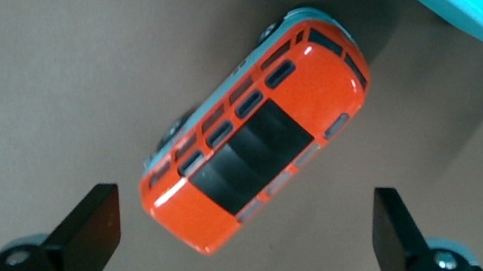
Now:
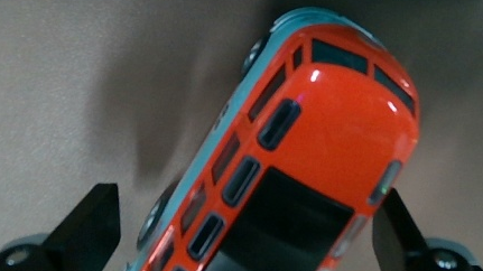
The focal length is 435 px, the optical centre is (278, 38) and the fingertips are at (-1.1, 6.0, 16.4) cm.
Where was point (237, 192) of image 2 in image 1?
[245, 110]
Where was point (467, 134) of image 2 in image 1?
[402, 119]
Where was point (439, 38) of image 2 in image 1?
[398, 49]
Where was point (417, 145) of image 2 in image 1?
[360, 109]
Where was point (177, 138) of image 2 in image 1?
[199, 80]
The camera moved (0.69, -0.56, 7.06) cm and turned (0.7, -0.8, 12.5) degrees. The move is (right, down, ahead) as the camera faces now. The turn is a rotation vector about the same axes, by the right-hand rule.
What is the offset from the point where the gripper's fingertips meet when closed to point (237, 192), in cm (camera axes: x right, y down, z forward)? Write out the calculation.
In image 1: (245, 110)
Lens distortion: small
With the camera's turn undone = (245, 110) rotated by (-0.7, 0.8, -12.5) degrees = (268, 120)
Parallax in y = 120 - 192 = -72 px
Pixels from centre = 120 - 38 = 82 px
Depth = (focal length * move down - pixels from centre * move ahead) / parallax = (435 * (-0.56) - 82 * 7.06) / (-72) = (-243.6 - 578.92) / (-72) = -822.52 / (-72) = 11.4 cm
Right of the camera = (x - centre x) * depth / focal length = (237 - 278) * 11.4 / 435 = -1.1 cm
Down from the camera = (y - centre y) * depth / focal length = (192 - 38) * 11.4 / 435 = 4.0 cm
Offset = (right, down, depth) - fingertips = (-1.1, 4.0, 11.4) - (-1.1, 6.0, 16.4) = (0.0, -2.0, -5.0) cm
Would the fingertips close on that exact spot? no
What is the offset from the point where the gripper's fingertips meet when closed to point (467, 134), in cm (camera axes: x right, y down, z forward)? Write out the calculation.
In image 1: (402, 119)
Lens distortion: small
With the camera's turn undone = (402, 119) rotated by (-0.7, 0.8, -12.5) degrees = (424, 95)
Parallax in x = 424 - 467 = -43 px
Pixels from centre = 424 - 278 = 146 px
Depth = (focal length * move right - pixels from centre * move ahead) / parallax = (435 * 0.69 - 146 * 7.06) / (-43) = (300.15 - 1030.76) / (-43) = -730.61 / (-43) = 17.0 cm
Right of the camera = (x - centre x) * depth / focal length = (467 - 278) * 17.0 / 435 = 7.4 cm
Down from the camera = (y - centre y) * depth / focal length = (134 - 38) * 17.0 / 435 = 3.8 cm
Offset = (right, down, depth) - fingertips = (7.4, 3.8, 17.0) - (-1.1, 6.0, 16.4) = (8.5, -2.2, 0.6) cm
Would the fingertips close on that exact spot? no
